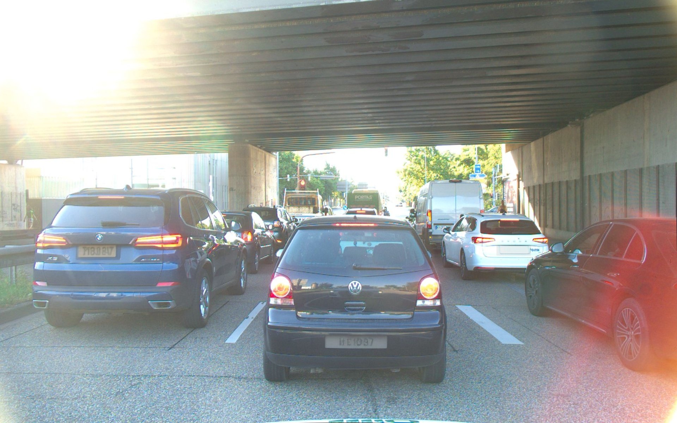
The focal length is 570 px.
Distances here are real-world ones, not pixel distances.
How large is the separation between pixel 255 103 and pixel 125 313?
14.4 meters

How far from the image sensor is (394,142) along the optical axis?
3428cm

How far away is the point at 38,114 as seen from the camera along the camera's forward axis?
21647 mm

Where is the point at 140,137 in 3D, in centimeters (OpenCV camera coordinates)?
(-1052, -350, 2946)

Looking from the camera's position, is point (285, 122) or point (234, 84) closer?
point (234, 84)

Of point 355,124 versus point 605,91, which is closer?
point 605,91

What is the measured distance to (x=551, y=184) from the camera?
26.1 metres

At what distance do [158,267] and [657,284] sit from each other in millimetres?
5230

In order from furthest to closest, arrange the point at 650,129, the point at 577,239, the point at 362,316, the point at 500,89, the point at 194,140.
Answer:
the point at 194,140, the point at 500,89, the point at 650,129, the point at 577,239, the point at 362,316

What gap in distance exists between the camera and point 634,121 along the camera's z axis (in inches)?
686

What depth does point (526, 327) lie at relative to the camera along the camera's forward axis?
7656 mm

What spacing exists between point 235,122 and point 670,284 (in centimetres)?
2107

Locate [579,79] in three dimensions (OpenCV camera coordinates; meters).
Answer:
(7.17, -3.74, 17.35)

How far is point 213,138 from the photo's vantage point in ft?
104

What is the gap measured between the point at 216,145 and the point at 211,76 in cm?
1770

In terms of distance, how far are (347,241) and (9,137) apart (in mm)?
29578

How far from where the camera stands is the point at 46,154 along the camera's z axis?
37405mm

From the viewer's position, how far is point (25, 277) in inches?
429

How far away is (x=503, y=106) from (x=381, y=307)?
1857 centimetres

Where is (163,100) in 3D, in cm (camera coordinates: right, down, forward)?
(-611, -346, 1930)

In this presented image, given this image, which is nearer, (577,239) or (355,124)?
(577,239)

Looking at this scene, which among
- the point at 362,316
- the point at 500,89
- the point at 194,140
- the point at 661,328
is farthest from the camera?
the point at 194,140

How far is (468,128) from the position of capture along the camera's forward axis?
2866cm
